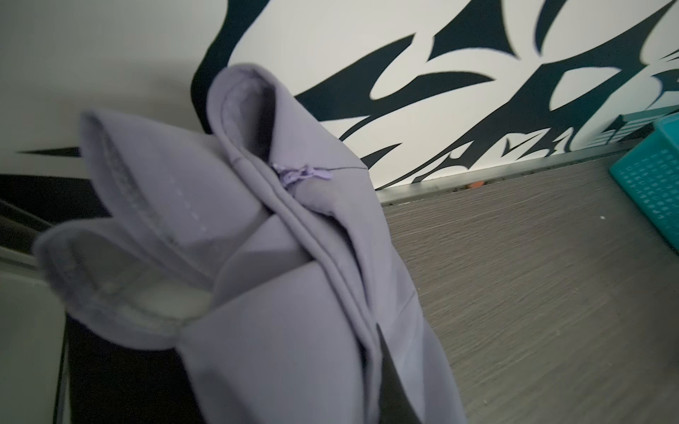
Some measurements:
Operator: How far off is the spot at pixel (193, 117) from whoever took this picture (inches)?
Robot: 6.5 in
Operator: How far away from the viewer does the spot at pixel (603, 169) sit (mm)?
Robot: 506 mm
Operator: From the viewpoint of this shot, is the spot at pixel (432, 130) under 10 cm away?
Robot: No
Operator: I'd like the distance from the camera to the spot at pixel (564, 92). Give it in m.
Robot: 0.320 m
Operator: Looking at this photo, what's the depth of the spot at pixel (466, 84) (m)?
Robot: 0.241 m
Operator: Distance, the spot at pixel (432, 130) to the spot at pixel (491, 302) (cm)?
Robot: 22.2 cm
